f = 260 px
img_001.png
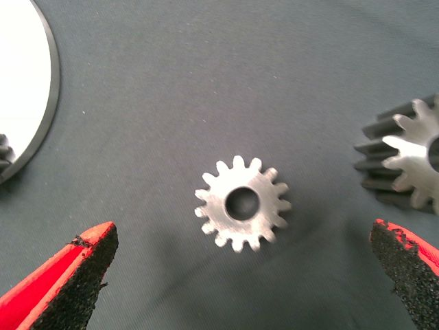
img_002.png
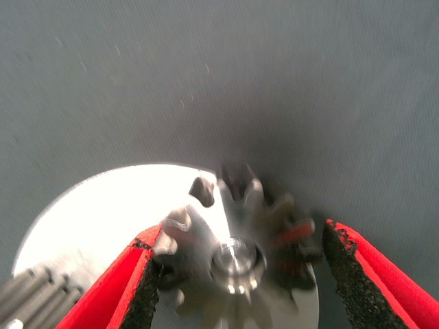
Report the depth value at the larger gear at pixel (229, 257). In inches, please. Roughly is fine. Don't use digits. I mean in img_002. three inches
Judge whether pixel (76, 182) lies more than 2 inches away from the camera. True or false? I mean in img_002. true
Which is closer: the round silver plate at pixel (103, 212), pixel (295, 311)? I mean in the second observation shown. pixel (295, 311)
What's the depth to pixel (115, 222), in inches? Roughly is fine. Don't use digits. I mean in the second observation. four inches
